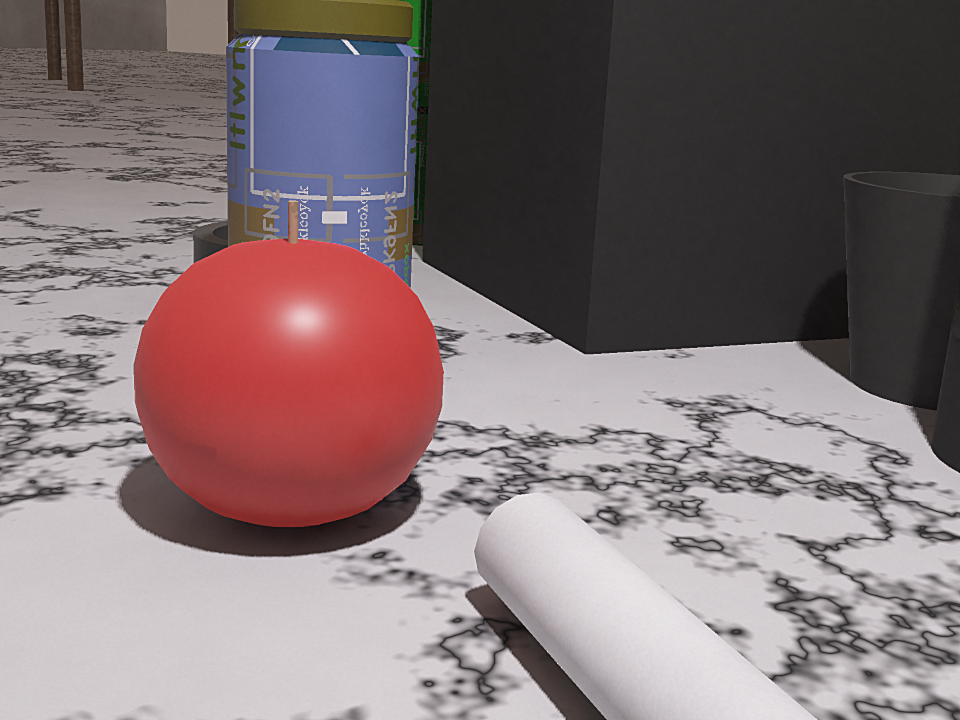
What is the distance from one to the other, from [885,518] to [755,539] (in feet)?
0.147

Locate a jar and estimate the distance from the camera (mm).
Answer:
[323, 124], 408 mm

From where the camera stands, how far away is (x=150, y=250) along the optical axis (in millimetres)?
629

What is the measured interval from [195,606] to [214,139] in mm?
1104

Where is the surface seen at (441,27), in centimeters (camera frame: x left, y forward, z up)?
(2.0, 59.1, 17.5)

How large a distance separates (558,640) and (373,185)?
0.811ft

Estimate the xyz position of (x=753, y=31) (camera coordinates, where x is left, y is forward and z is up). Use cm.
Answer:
(-11.0, 45.2, 13.2)

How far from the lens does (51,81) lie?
2296 millimetres

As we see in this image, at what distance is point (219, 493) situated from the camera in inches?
10.31

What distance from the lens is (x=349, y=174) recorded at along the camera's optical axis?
1.363 feet

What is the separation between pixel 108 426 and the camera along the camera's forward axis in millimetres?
351

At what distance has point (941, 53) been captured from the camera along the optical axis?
49.1cm

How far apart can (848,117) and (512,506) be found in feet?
1.022

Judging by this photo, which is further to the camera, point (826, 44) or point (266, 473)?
point (826, 44)

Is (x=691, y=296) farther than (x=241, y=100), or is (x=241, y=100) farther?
(x=691, y=296)

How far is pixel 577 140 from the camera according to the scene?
45.9 cm

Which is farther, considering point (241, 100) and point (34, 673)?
point (241, 100)

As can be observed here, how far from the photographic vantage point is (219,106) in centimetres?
182.7
